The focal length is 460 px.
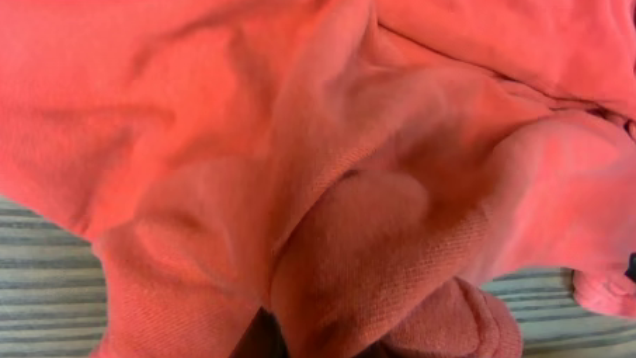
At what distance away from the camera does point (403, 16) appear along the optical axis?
0.225 metres

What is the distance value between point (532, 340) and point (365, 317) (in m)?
0.264

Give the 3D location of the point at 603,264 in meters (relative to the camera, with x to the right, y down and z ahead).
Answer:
(0.180, 0.054, 0.290)

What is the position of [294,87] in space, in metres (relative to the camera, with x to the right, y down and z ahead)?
(-0.010, -0.040, 0.197)

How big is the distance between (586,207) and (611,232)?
3.0 cm

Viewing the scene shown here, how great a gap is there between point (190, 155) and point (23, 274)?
0.082 m

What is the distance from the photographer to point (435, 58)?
23.8 cm

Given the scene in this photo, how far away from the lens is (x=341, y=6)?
0.202m

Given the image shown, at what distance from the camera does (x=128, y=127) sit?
187 mm

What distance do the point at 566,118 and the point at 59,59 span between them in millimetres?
264

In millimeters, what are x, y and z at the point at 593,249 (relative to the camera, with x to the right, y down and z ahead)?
(170, 43, 284)

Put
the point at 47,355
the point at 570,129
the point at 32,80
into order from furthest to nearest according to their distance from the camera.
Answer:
the point at 570,129
the point at 47,355
the point at 32,80

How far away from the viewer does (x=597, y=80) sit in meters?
0.271

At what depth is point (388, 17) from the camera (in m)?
0.223

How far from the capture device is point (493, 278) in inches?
10.63

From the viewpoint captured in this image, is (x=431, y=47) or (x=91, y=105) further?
(x=431, y=47)

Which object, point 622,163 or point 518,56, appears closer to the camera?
point 518,56

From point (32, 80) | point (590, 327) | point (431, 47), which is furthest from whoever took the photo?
point (590, 327)

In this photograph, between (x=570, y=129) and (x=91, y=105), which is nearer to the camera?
(x=91, y=105)

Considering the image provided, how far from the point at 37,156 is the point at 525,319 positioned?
28.5 centimetres

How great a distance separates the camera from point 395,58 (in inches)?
8.93

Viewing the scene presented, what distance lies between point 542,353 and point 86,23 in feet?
1.058

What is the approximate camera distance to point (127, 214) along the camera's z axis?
0.622 ft
